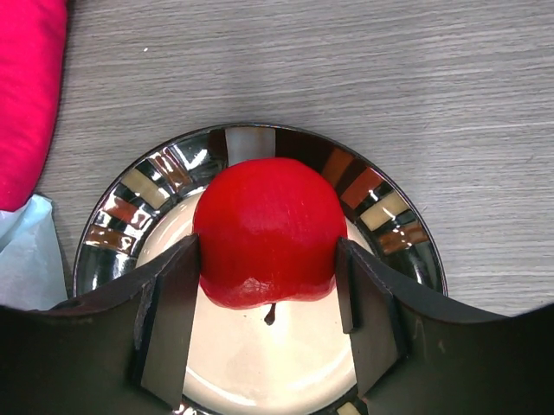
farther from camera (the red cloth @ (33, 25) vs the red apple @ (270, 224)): The red cloth.
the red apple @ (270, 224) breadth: 64 millimetres.
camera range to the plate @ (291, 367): 219 millimetres.
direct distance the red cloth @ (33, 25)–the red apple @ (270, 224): 177 millimetres.
